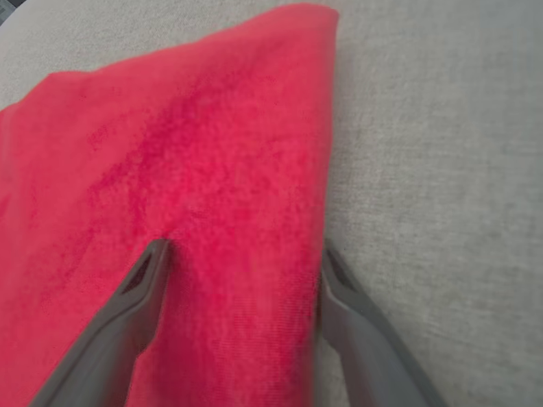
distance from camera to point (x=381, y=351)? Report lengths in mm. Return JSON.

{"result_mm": 68}

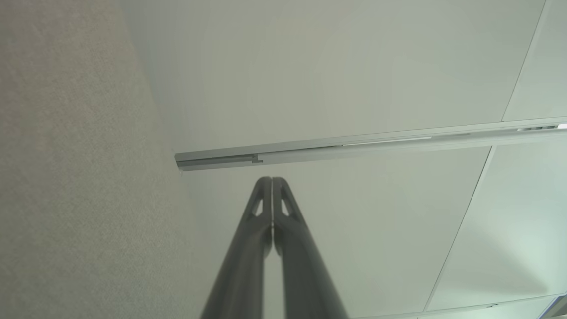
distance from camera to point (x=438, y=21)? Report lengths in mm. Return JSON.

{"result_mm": 547}

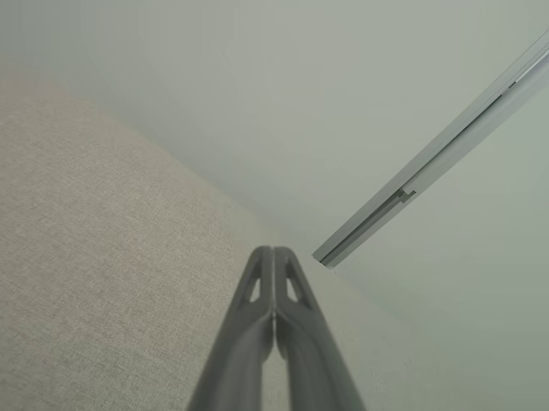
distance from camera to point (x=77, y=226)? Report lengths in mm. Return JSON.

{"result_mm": 249}

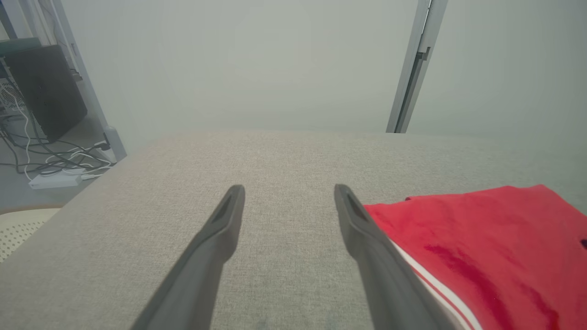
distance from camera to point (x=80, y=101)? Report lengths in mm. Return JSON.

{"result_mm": 1520}

